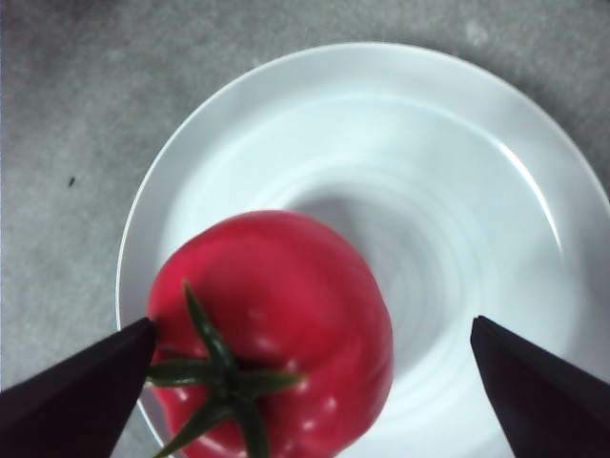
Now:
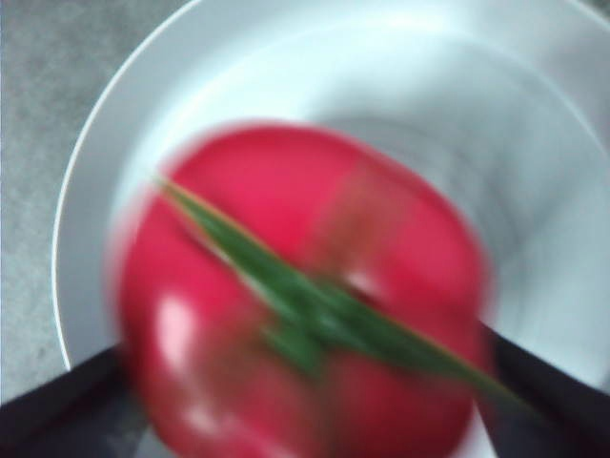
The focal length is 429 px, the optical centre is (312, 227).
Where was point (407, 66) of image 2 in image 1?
[392, 128]
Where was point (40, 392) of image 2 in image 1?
on the gripper
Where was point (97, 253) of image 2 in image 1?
[151, 261]
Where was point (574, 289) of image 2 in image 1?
[519, 300]
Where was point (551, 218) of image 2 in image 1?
[501, 245]
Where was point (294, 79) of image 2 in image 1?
[309, 135]
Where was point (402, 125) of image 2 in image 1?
[389, 171]
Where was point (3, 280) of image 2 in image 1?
[69, 283]
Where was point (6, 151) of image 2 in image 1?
[82, 181]
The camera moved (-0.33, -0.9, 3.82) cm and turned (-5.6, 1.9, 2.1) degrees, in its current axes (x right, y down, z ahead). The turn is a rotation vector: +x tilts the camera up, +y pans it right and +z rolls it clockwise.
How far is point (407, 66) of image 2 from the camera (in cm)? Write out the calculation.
Same point in image 1: (392, 128)
Lens distortion: small
Corrected for the turn = (392, 128) rotated by (5.6, -1.9, -2.1) degrees = (375, 81)
Parallax in x = 375 - 407 = -32 px
Pixels from centre = 375 - 312 = 63 px
Depth = (focal length * move right - pixels from centre * move ahead) / parallax = (429 * (-0.33) - 63 * 3.82) / (-32) = (-141.57 - 240.66) / (-32) = -382.23 / (-32) = 11.9 cm
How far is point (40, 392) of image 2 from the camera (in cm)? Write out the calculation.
Same point in image 1: it moves with the camera, so can't triangulate
Estimated depth: about 8.2 cm
